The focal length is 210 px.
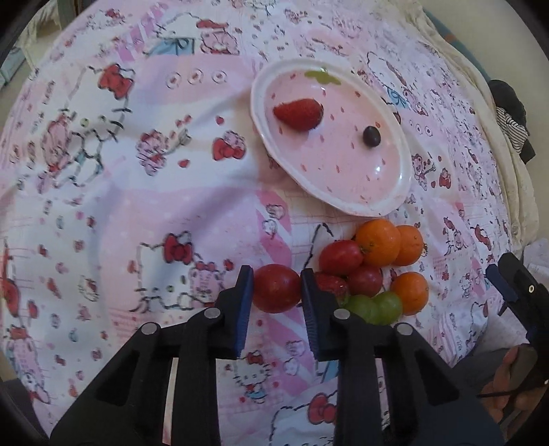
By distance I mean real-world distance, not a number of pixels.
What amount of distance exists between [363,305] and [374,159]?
0.552ft

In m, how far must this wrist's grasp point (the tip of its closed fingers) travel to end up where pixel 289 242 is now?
0.04

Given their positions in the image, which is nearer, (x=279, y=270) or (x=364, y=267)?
(x=279, y=270)

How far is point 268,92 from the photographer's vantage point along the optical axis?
17.6 centimetres

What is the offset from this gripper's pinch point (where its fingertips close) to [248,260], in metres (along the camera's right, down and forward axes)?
(-0.019, -0.006, 0.016)

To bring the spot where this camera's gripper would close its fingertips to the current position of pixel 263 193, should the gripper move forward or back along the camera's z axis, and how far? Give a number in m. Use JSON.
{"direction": "forward", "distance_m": 0.033}

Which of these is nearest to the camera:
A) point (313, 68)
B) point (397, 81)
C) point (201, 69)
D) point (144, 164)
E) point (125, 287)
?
point (125, 287)

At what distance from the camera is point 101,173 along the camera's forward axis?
0.12 meters

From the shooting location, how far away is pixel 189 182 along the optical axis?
139 mm

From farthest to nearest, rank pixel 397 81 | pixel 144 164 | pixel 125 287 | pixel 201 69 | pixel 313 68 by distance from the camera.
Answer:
pixel 397 81, pixel 313 68, pixel 201 69, pixel 144 164, pixel 125 287

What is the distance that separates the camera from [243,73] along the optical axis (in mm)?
170

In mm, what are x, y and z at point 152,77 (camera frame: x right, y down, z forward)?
(-115, -133, 138)

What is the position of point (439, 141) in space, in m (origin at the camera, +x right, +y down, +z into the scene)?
(0.273, -0.132, 0.258)

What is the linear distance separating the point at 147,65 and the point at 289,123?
157 millimetres

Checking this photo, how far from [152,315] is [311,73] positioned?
0.28m

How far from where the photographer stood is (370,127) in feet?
0.71

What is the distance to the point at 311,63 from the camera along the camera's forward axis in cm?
20.0

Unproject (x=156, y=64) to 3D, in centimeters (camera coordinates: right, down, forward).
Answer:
(-11.6, -15.2, 13.8)

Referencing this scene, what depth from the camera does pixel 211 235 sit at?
141mm

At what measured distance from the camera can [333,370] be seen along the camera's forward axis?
0.439 feet

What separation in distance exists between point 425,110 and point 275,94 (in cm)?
29.0

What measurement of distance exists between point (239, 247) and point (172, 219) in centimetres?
5.0

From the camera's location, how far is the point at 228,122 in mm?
165

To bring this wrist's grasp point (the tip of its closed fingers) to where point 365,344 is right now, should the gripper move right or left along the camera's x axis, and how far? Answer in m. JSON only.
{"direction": "right", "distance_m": 0.032}

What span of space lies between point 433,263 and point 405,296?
92 millimetres

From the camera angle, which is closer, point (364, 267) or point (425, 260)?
point (364, 267)

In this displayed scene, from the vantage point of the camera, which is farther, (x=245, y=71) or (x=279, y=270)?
(x=245, y=71)
